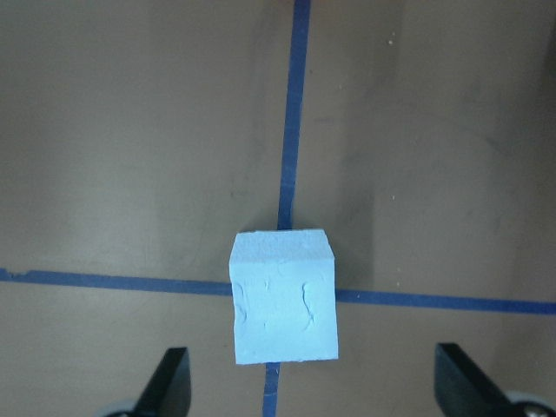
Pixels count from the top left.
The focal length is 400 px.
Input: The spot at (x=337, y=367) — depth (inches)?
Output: 12 in
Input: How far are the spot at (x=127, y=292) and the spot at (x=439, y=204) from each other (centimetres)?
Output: 22 cm
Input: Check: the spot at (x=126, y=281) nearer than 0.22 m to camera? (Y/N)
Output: N
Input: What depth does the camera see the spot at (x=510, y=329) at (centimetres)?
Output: 29 cm
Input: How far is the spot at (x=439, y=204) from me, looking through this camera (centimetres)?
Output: 27 cm
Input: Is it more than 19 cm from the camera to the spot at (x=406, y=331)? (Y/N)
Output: Y
